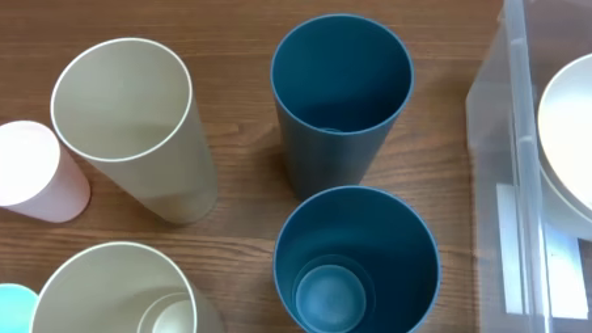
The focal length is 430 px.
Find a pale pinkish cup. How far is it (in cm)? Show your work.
Position in the image: (25, 177)
Endpoints: (18, 213), (45, 126)
Span in pixels = √((45 - 18)² + (213 - 126)²) = 91 px
Real span ≈ 7.6 cm
Depth = focal length × real span / span in pixels = 430 × 7.6 / 91 = 35.9 cm
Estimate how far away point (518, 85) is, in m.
0.28
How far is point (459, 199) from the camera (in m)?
0.41
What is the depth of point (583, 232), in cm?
36.2
